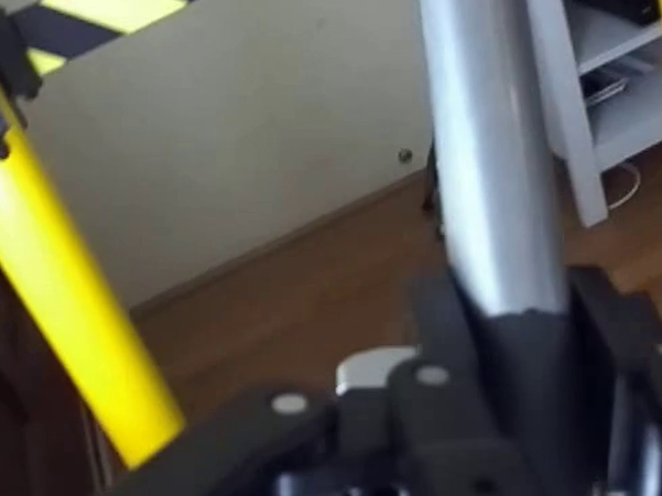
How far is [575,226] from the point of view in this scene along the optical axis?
6.375 feet

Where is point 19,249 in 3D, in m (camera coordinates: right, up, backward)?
(-0.221, -0.001, -0.709)

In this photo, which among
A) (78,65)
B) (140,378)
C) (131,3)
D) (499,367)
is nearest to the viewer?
(499,367)

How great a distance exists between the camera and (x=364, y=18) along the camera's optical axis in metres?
1.99

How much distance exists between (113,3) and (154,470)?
26.41 inches

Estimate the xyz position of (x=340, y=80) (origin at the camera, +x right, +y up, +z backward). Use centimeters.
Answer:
(2.0, 34.8, -205.3)

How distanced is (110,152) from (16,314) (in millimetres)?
389

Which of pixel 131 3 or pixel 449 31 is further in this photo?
pixel 131 3

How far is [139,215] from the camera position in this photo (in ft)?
6.82

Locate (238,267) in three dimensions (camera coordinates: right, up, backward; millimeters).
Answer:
(-207, -41, -2234)

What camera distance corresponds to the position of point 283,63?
1990mm

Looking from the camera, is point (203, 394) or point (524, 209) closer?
point (524, 209)

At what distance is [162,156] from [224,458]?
6.394ft

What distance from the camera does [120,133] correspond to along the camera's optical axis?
1.96 metres

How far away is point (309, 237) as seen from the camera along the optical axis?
7.352ft

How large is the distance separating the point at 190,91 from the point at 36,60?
1259 mm

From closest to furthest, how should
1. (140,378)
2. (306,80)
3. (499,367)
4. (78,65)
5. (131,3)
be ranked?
(499,367) < (131,3) < (140,378) < (78,65) < (306,80)

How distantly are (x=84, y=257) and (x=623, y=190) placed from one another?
4.728 feet

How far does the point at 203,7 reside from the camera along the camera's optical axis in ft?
6.16

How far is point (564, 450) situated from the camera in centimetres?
14.3

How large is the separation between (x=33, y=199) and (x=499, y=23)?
590 mm

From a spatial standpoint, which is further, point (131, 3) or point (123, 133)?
point (123, 133)

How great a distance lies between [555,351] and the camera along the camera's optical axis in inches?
5.86
